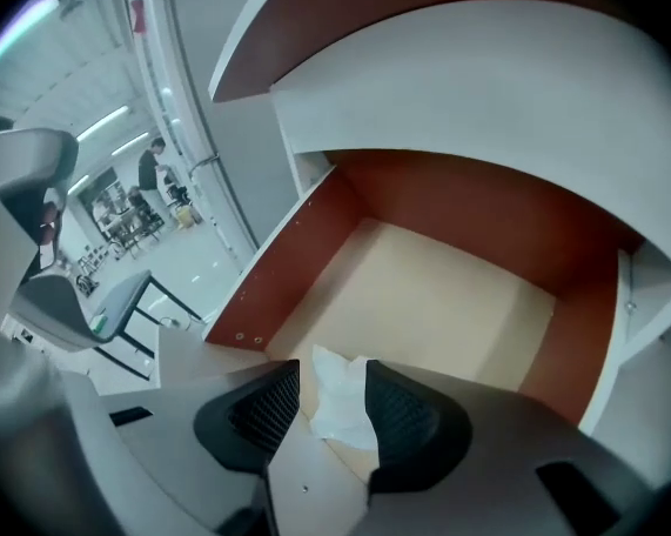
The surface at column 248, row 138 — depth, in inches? 15.2 inches
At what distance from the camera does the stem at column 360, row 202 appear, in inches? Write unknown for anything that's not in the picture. unknown
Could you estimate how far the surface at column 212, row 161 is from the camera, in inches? 14.0 inches
